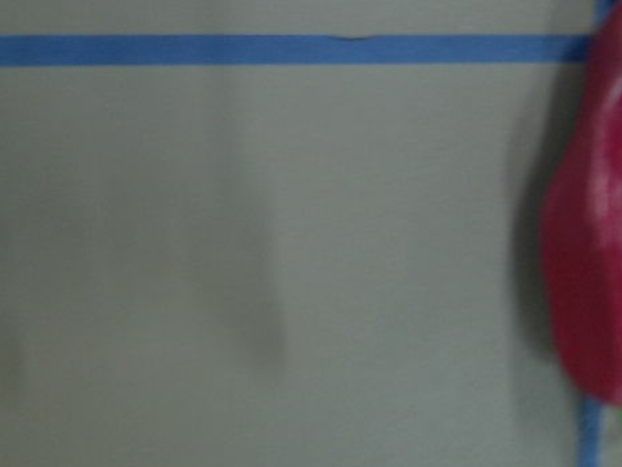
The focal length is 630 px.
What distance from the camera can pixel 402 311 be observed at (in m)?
0.238

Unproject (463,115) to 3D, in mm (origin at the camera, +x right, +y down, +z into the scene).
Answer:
(56, -43, 235)

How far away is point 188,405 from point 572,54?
193mm

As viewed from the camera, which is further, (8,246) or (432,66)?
(432,66)

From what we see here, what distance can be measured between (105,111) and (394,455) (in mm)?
167

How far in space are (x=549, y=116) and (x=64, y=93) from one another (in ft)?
0.578

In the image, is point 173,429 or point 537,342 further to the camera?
point 537,342

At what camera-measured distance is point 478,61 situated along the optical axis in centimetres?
23.5

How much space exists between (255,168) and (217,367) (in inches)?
2.91

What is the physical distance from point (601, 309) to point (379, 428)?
0.091 metres

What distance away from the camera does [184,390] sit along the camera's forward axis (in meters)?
0.225

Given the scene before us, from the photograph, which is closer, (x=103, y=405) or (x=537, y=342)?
(x=103, y=405)

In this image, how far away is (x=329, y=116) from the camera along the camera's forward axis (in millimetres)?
226

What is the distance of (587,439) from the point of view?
255 millimetres

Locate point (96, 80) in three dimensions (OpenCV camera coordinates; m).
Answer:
(-0.073, -0.052, 0.211)

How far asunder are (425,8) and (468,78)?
1.17 inches

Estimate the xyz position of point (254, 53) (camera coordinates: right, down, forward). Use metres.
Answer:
(-0.020, -0.063, 0.220)

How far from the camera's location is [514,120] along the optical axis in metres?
0.239

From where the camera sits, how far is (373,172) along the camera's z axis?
231mm

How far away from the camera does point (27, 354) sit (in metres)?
0.215

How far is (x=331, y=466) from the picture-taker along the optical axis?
23.8 cm
